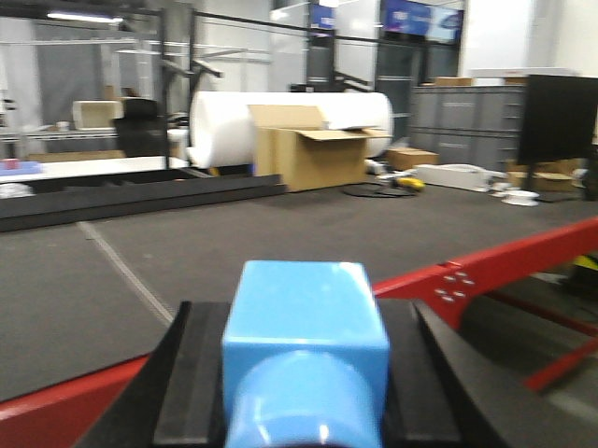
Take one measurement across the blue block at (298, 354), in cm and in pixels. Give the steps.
Real span ≈ 2.9 cm
Endpoints: (222, 354), (388, 354)
Apparent span = 388 − 222 = 166 px
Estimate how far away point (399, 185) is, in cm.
190.4
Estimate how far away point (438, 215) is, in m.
1.50
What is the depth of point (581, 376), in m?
1.94
